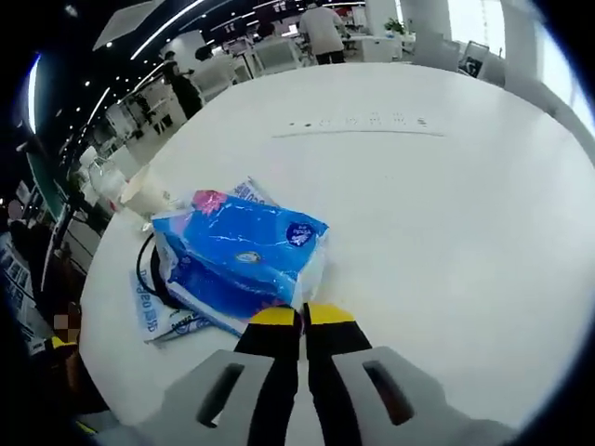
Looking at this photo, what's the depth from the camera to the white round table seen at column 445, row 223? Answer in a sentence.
The range from the camera to the white round table seen at column 445, row 223 is 15.3 centimetres.

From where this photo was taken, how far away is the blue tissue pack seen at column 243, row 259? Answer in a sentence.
The depth of the blue tissue pack seen at column 243, row 259 is 11.1 centimetres.

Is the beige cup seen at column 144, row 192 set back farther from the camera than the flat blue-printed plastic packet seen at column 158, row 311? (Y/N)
Y

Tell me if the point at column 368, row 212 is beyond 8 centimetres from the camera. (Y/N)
Y

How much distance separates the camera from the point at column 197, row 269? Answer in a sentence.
Relative to the camera, the point at column 197, row 269 sits at a depth of 12.7 centimetres.

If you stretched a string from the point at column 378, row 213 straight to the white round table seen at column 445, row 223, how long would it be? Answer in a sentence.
A string stretched from the point at column 378, row 213 to the white round table seen at column 445, row 223 would measure 7.1 centimetres.

